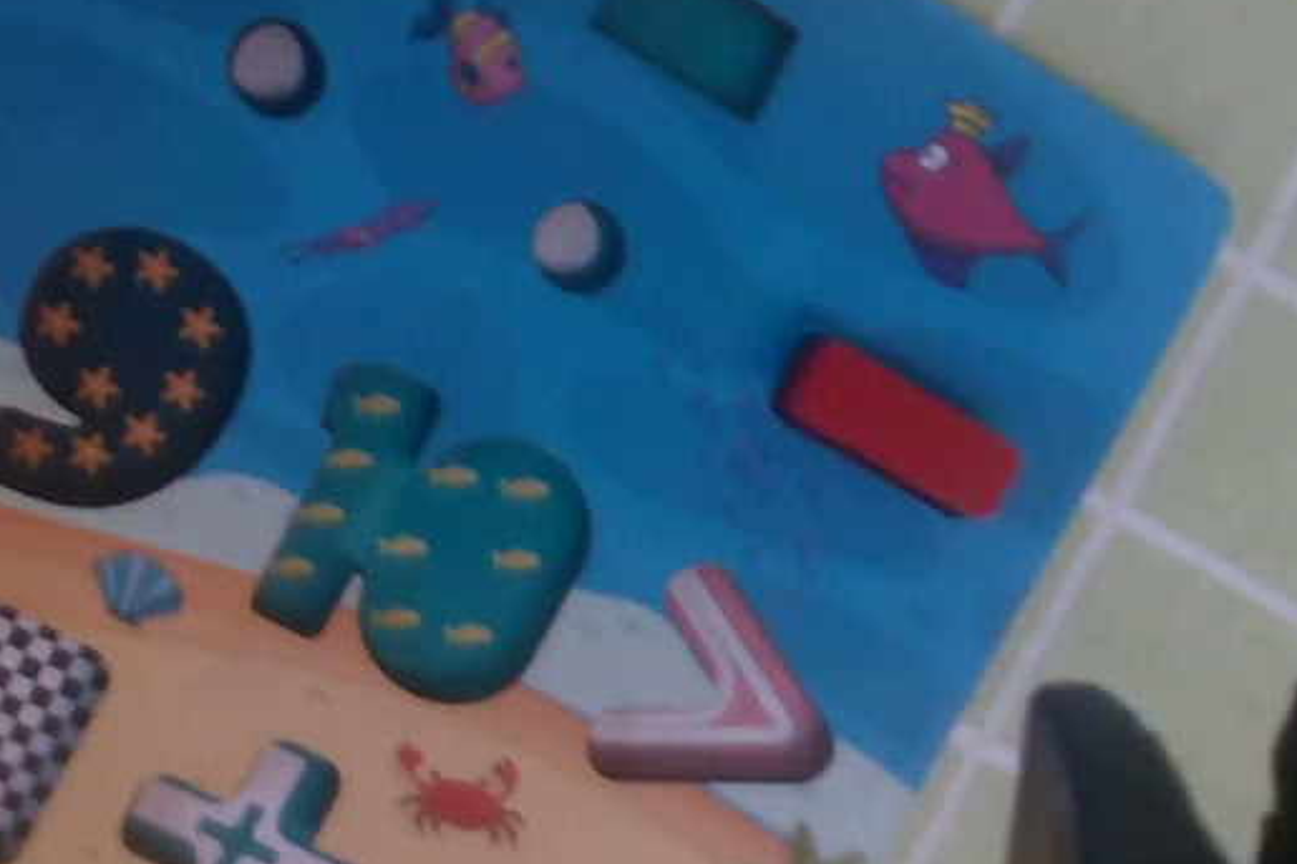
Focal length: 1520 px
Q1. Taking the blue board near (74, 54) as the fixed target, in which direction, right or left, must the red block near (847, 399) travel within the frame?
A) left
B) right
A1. A

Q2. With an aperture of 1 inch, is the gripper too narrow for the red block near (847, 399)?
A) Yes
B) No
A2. B

